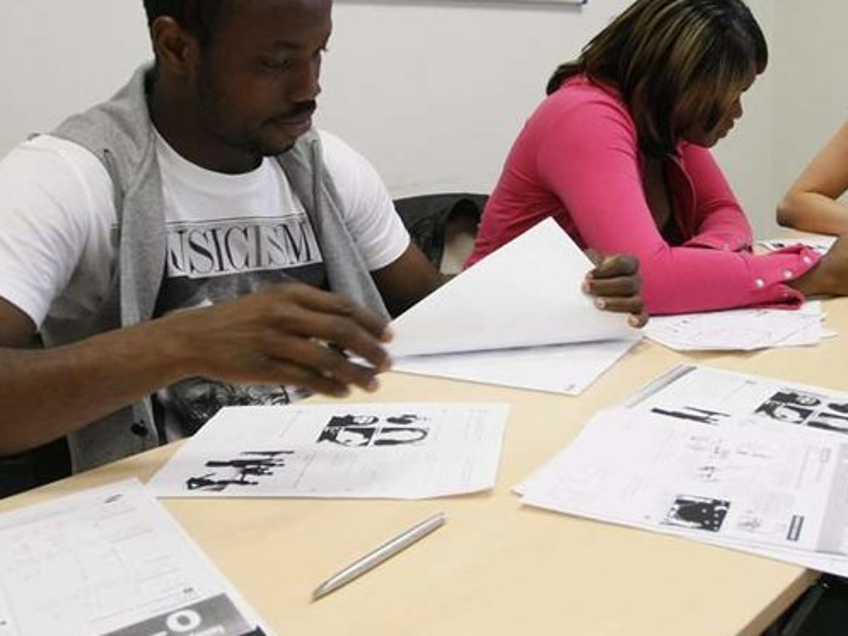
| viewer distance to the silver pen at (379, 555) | 1.0 metres. |
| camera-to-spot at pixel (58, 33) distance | 1.9 metres. |
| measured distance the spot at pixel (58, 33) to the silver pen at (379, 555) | 1.3 metres. |
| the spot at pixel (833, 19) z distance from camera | 3.2 metres. |
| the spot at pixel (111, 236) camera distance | 1.4 metres. |
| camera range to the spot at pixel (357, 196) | 1.7 metres. |
